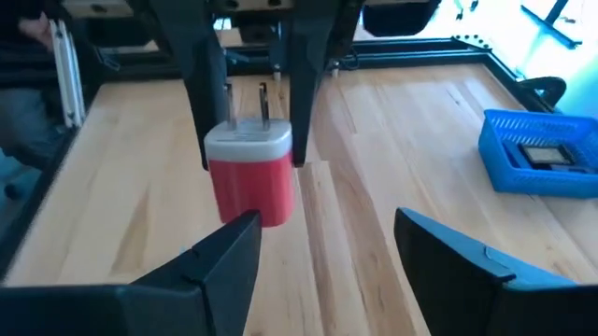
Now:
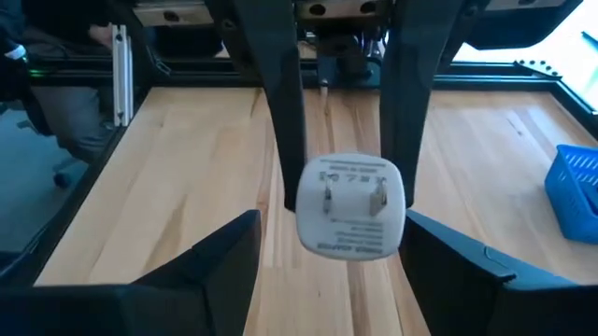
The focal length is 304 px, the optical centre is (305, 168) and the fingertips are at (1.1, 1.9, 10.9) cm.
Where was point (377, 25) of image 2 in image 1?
[286, 16]
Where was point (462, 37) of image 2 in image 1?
[350, 27]
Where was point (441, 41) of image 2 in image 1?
[325, 31]
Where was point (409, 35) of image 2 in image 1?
[300, 26]
